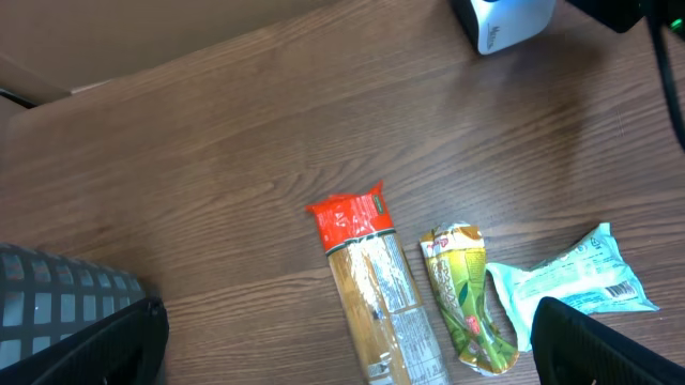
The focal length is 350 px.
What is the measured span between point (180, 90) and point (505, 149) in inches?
18.80

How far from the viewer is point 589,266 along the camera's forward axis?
1.071 ft

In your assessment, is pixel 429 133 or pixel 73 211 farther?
pixel 73 211

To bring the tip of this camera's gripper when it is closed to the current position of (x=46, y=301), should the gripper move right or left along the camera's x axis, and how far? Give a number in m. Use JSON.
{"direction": "left", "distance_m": 0.246}

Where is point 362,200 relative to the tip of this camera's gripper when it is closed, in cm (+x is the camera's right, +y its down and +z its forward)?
(2.1, -2.6, 28.9)

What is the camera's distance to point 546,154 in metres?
0.388

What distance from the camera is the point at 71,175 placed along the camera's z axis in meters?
0.543

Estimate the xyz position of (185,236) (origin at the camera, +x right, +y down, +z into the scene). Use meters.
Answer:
(-0.213, 0.058, 0.465)

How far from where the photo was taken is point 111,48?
576mm

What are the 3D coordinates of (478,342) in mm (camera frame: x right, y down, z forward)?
(123, 137, 316)

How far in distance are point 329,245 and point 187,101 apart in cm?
33.4

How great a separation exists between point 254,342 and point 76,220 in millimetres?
343

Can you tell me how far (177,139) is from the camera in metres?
0.514

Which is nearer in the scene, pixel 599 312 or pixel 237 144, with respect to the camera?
pixel 599 312

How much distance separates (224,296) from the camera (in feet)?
1.406

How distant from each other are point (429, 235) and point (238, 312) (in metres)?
0.245

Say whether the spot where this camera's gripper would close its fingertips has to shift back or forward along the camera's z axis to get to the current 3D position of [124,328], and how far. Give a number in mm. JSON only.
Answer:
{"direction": "back", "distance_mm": 17}

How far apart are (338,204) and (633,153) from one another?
0.321m

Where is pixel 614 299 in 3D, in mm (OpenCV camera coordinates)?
(247, 97, 314)

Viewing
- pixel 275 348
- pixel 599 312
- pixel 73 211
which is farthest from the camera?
pixel 73 211

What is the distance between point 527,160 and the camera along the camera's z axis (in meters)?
0.391

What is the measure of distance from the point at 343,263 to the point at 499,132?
0.782 ft

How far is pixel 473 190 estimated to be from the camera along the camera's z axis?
0.395m

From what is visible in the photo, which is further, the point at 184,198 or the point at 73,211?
the point at 73,211

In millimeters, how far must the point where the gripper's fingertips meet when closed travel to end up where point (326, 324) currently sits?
317

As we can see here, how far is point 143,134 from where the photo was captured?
53.3 cm

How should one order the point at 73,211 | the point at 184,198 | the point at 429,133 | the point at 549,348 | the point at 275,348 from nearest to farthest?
the point at 549,348 → the point at 275,348 → the point at 429,133 → the point at 184,198 → the point at 73,211
